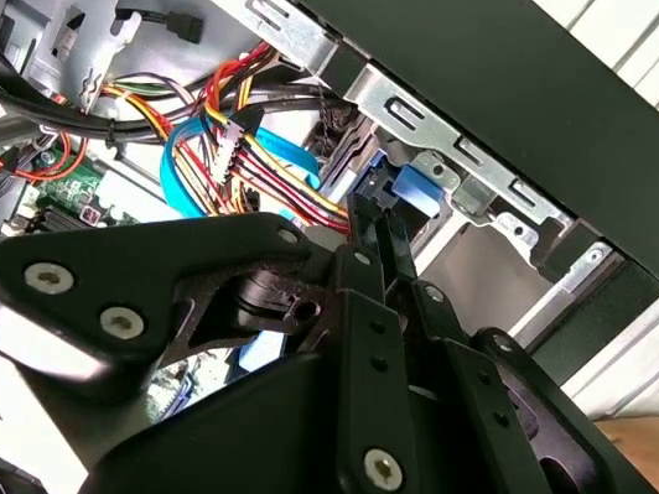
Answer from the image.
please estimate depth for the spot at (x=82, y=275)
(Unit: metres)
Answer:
0.074 m
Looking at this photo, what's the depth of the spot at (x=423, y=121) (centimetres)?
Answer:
14.5 cm
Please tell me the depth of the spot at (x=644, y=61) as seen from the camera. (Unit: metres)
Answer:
0.298 m
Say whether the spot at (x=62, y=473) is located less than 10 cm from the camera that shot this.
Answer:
yes
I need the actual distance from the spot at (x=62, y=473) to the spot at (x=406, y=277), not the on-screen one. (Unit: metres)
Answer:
0.091 m
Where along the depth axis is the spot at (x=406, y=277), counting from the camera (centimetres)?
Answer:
13.4 cm
